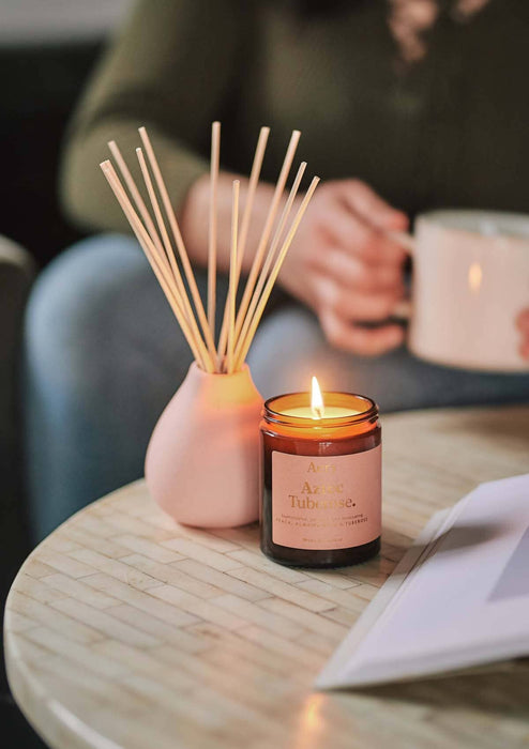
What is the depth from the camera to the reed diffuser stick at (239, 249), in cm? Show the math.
Edges: (261, 128), (218, 367)
Real size parallel to the image plane ~ 15.4 cm
Size in the image = sqrt((261 - 218)**2 + (367 - 128)**2) = 243 px
Focal length ~ 1770 px
Depth = focal length * real size / size in the image = 1770 * 15.4 / 243 = 112.2 cm
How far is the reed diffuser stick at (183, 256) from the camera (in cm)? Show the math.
Edges: (142, 127), (213, 357)
Real size parallel to the image plane ~ 15.1 cm
Size in the image = sqrt((213 - 142)**2 + (357 - 127)**2) = 241 px
Depth = focal length * real size / size in the image = 1770 * 15.1 / 241 = 110.9 cm
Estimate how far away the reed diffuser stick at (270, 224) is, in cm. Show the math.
Edges: (300, 132), (234, 347)
Real size parallel to the image plane ~ 14.0 cm
Size in the image = sqrt((300 - 234)**2 + (347 - 132)**2) = 225 px
Depth = focal length * real size / size in the image = 1770 * 14.0 / 225 = 110.1 cm
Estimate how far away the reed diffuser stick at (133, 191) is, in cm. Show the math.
Edges: (110, 141), (164, 256)
Real size parallel to the image plane ~ 7.9 cm
Size in the image = sqrt((164 - 110)**2 + (256 - 141)**2) = 127 px
Depth = focal length * real size / size in the image = 1770 * 7.9 / 127 = 110.1 cm
